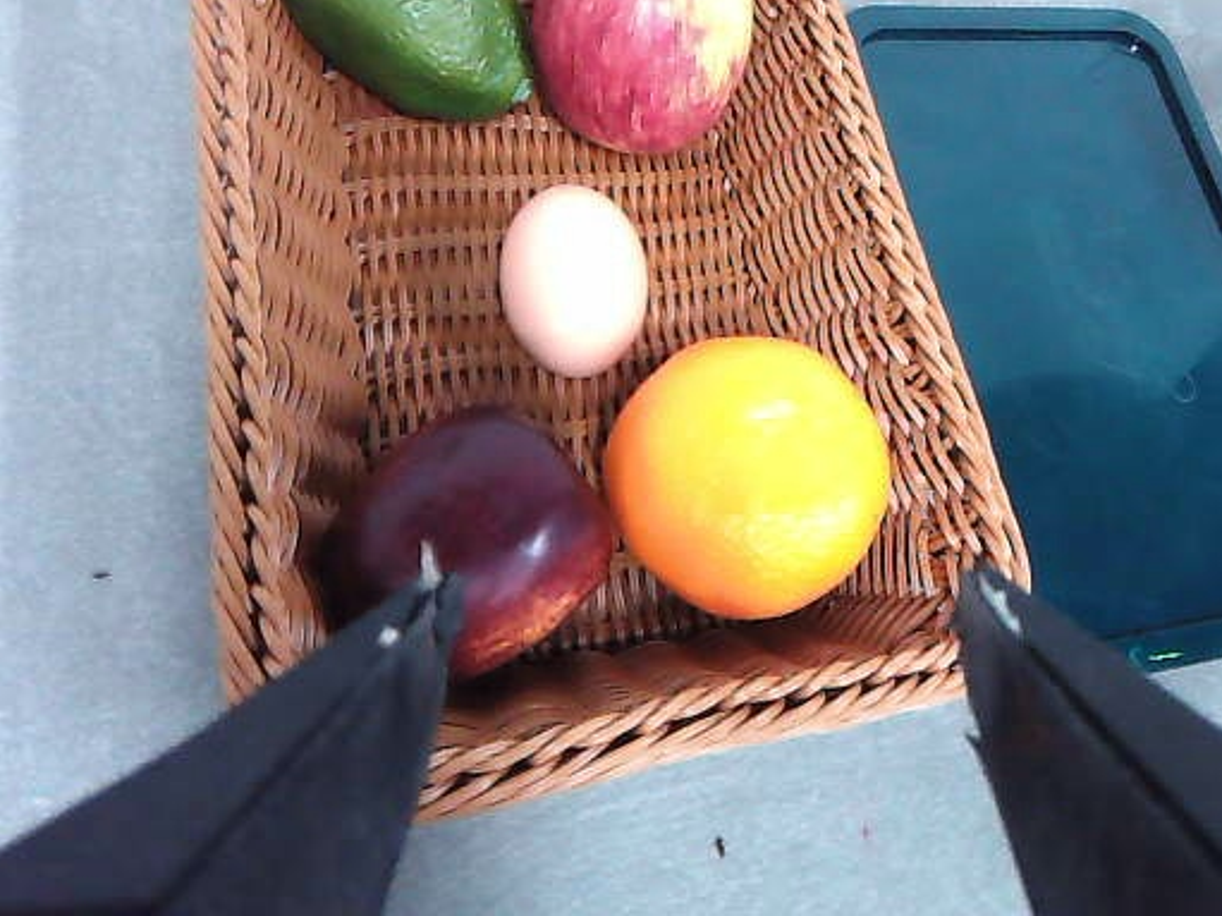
Do you know how wide the orange fruit at (747, 455) is?
Answer:
Approx. 2.8 inches
What does the egg measure across?
Answer:
Approx. 1.7 inches
Can you tell how far the orange fruit at (747, 455) is from the camera?
Answer:
Approx. 10.7 inches
